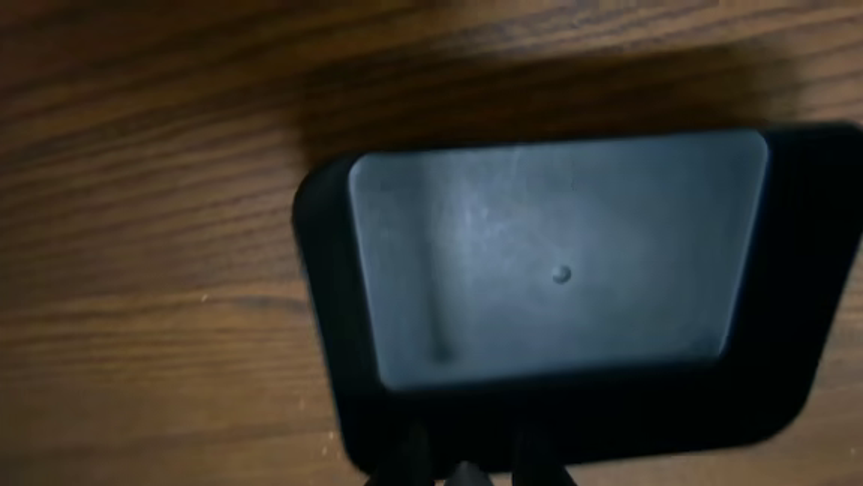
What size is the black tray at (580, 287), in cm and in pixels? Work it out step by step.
True span ≈ 18.0 cm
Edge pixels: (318, 319), (843, 285)
Span in the image = √((843 - 318)² + (319 - 285)²) = 526 px
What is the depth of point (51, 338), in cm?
19.5
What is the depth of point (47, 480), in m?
0.23
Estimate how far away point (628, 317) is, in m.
0.21
